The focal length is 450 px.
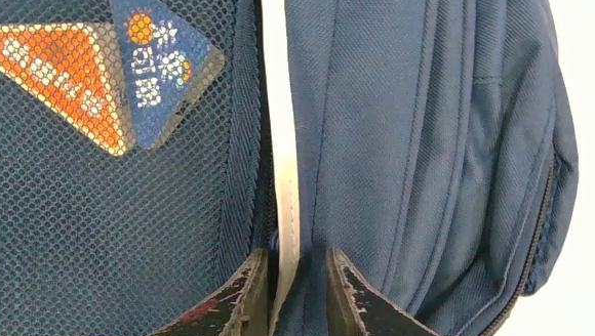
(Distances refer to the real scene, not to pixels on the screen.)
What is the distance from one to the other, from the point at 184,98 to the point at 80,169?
38 millimetres

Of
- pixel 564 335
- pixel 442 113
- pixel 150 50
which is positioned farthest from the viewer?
pixel 564 335

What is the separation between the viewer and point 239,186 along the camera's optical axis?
14.0 centimetres

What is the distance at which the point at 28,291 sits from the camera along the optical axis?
0.432 ft

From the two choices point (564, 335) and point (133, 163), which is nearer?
point (133, 163)

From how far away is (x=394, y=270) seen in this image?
0.15m

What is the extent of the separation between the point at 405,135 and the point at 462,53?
4.1 cm

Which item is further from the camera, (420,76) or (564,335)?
(564,335)

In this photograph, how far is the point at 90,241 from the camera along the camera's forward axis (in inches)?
5.29

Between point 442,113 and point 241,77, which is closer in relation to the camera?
point 241,77

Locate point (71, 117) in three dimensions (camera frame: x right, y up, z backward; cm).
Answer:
(-6.7, 1.5, -13.3)

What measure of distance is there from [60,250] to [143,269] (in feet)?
0.08

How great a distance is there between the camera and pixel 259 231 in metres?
0.14

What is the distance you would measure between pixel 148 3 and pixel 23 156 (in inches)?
2.27

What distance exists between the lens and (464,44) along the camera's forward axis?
6.36 inches

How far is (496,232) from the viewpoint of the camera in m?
0.17

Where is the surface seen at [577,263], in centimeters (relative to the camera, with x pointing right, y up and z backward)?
(15.2, -5.2, -23.2)

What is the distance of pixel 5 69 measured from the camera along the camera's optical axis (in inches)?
5.12

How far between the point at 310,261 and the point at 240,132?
47mm

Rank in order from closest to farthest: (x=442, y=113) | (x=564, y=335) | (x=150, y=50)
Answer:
(x=150, y=50)
(x=442, y=113)
(x=564, y=335)

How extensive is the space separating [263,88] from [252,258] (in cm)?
5.1

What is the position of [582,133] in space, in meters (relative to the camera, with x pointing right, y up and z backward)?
(0.160, 0.019, -0.244)

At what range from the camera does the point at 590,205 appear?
0.24m
